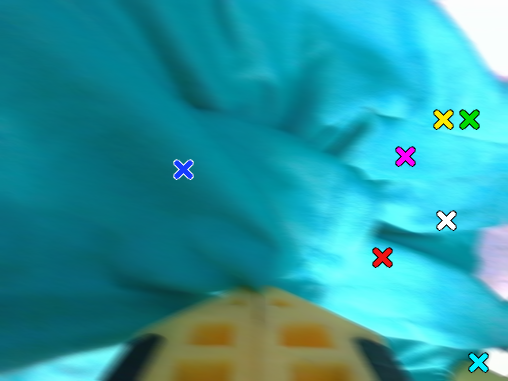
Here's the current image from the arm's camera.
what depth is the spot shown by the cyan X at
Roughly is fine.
About 18 centimeters.

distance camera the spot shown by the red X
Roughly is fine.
About 14 centimeters.

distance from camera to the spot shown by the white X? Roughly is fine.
About 16 centimeters.

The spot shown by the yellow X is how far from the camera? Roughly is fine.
About 14 centimeters.

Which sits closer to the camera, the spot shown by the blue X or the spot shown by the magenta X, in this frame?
The spot shown by the blue X.

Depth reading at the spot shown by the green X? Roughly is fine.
About 14 centimeters.

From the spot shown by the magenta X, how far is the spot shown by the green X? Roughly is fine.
About 4 centimeters.

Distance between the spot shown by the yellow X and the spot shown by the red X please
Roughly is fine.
About 7 centimeters.

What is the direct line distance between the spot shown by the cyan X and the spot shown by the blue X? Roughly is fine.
About 21 centimeters.

